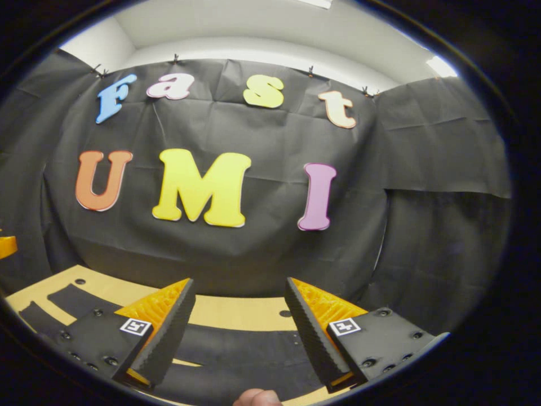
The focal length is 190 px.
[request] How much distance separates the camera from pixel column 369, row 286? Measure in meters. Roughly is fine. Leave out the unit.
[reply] 0.84
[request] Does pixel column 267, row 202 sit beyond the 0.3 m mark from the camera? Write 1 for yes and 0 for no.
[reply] 1
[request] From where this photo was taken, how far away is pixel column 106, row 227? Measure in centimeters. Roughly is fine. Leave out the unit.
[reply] 53
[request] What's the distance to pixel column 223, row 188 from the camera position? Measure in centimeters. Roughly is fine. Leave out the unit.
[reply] 66
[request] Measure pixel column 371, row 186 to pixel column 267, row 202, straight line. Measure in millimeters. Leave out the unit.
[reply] 594
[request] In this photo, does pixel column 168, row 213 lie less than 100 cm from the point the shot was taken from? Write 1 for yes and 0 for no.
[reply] 1
